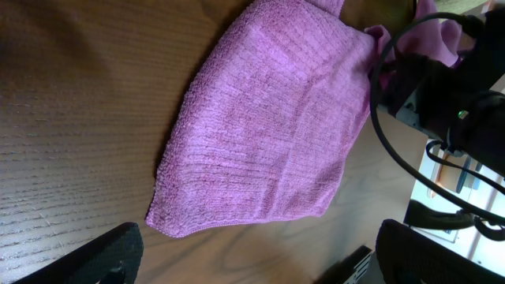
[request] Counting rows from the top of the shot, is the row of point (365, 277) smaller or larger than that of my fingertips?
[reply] larger
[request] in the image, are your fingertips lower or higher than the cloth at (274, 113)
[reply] lower
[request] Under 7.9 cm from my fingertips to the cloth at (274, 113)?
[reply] no
